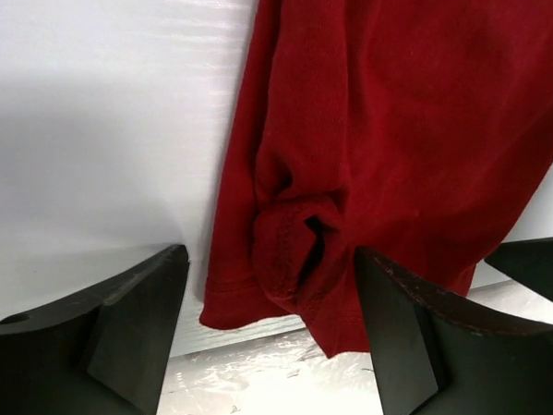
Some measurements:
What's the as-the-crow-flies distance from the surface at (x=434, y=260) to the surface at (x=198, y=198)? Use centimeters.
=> 12.0
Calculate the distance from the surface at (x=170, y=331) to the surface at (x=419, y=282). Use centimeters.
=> 8.5
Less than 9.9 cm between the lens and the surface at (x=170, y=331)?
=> No
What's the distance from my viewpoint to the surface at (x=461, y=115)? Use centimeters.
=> 14.8
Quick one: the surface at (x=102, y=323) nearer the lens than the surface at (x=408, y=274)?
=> Yes
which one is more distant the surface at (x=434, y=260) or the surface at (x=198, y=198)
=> surface at (x=434, y=260)
